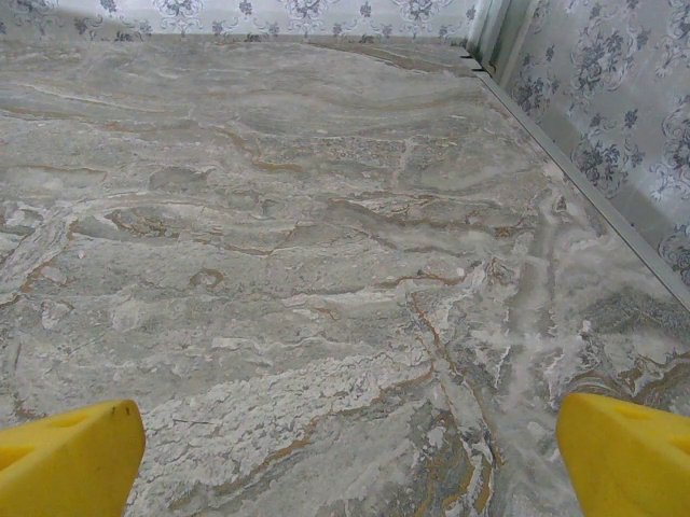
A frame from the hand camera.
Q1. Depth of the spot at (x=304, y=271) from the viewer? Answer in centimeters. Round it. Write numbers in words.
A1. Twenty centimetres.

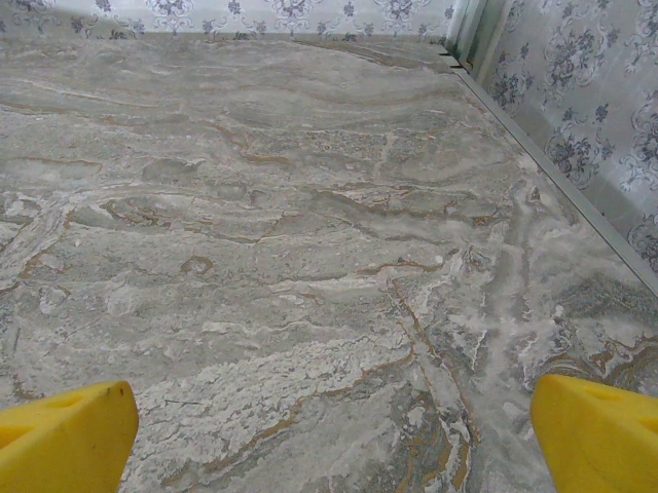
Q2. Depth of the spot at (x=238, y=168) from the viewer? Answer in centimeters. Round it. Write numbers in words.
A2. Twenty-five centimetres.

